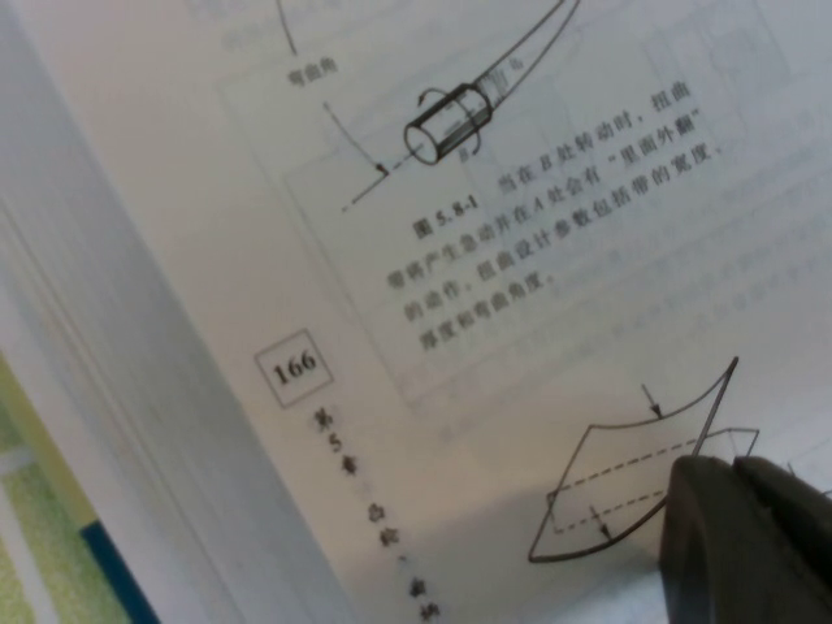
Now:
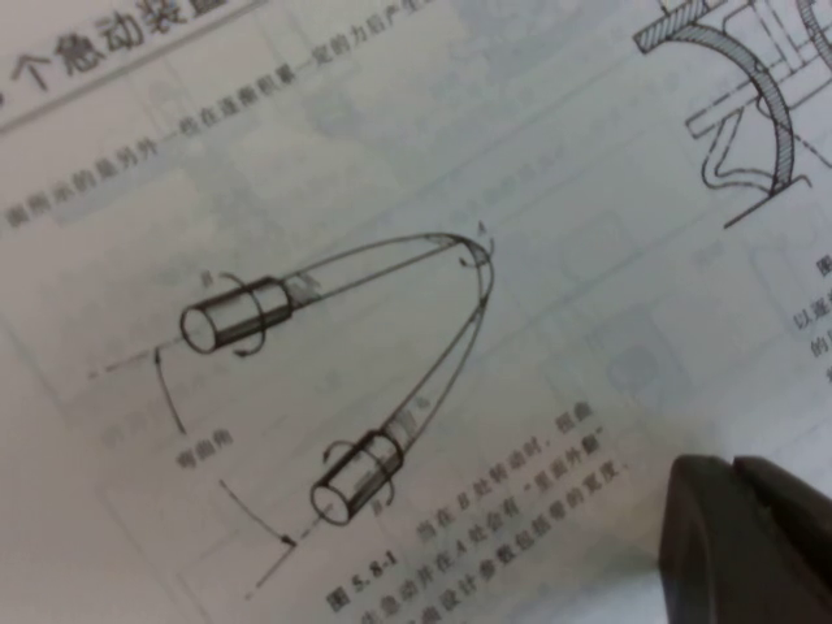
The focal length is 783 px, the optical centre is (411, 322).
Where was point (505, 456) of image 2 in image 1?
[592, 126]
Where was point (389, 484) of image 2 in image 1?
[476, 135]
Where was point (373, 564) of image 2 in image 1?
[456, 205]
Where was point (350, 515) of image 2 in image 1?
[438, 157]
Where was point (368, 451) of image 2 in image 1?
[460, 102]
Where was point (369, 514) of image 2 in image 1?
[456, 159]
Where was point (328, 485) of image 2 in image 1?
[420, 127]
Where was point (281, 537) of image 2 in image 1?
[376, 164]
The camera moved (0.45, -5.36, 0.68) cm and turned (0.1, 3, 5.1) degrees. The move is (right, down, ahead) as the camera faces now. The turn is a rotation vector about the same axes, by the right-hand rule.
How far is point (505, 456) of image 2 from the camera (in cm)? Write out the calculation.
In image 1: (592, 126)
Lens distortion: small
Corrected for the turn = (592, 126) rotated by (-0.1, -3, -5.1) degrees = (531, 116)
Disparity in y = 116 - 456 = -340 px
Pixels from centre = 116 - 322 = -206 px
Depth = (focal length · move down - pixels from centre · move ahead) / disparity = (783 · (-5.36) - (-206) · 0.68) / (-340) = (-4196.88 - (-140.08)) / (-340) = -4056.8 / (-340) = 11.9 cm
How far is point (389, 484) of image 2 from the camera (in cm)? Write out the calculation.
In image 1: (476, 135)
Lens distortion: small
Corrected for the turn = (476, 135) rotated by (-0.1, -3, -5.1) degrees = (418, 134)
Disparity in y = 134 - 484 = -350 px
Pixels from centre = 134 - 322 = -188 px
Depth = (focal length · move down - pixels from centre · move ahead) / disparity = (783 · (-5.36) - (-188) · 0.68) / (-350) = (-4196.88 - (-127.84)) / (-350) = -4069.04 / (-350) = 11.6 cm
